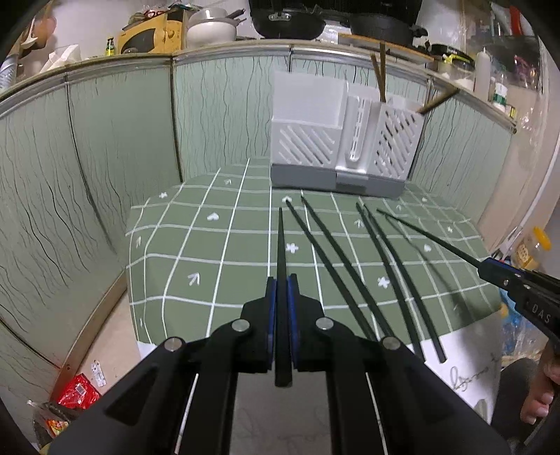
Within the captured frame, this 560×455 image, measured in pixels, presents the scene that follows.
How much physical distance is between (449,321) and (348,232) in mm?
169

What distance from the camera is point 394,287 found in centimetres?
20.0

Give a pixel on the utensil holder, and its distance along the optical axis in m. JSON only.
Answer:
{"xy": [341, 151], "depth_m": 0.306}

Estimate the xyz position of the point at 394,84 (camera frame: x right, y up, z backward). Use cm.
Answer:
(35.3, 45.0, -47.4)

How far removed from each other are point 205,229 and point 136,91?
0.62 m

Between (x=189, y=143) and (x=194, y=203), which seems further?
(x=189, y=143)

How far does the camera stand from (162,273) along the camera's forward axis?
0.636 feet

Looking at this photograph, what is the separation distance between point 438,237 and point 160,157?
0.88 meters

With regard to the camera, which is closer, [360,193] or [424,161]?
[360,193]

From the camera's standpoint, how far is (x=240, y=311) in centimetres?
17.5

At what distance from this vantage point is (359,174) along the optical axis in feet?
1.06

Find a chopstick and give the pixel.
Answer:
(281, 245)

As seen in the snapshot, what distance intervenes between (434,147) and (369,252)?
590 millimetres

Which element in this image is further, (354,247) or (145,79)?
(145,79)

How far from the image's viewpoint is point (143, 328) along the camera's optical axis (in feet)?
0.62

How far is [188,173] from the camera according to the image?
2.785 ft

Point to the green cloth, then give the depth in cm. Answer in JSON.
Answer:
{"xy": [210, 252], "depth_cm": 22.3}

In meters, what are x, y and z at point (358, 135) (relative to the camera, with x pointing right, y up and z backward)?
(0.120, 0.146, -0.287)

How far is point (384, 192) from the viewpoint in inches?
13.26

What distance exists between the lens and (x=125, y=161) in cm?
53.1
